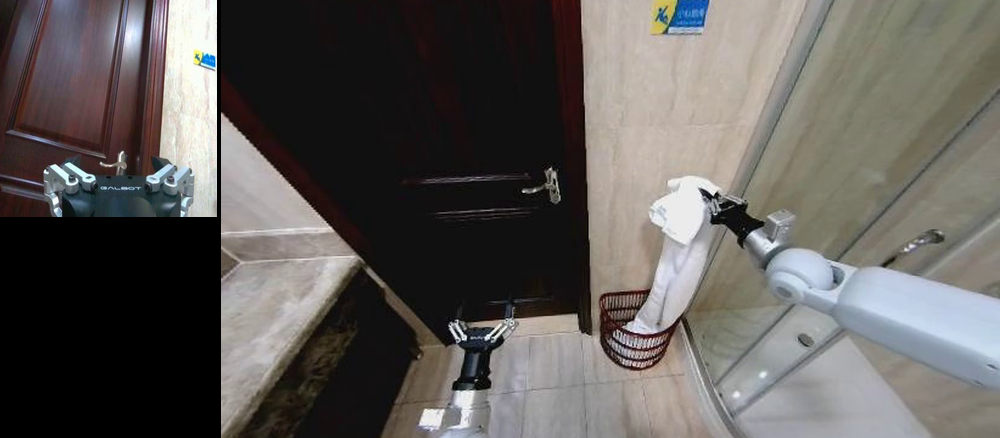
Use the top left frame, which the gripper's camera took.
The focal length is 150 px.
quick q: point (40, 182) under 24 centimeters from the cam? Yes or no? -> no
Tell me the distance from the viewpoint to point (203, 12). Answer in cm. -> 79.8
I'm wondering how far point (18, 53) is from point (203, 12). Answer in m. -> 0.957
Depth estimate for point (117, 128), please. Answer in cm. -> 69.3
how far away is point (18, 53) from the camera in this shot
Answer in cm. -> 69.1
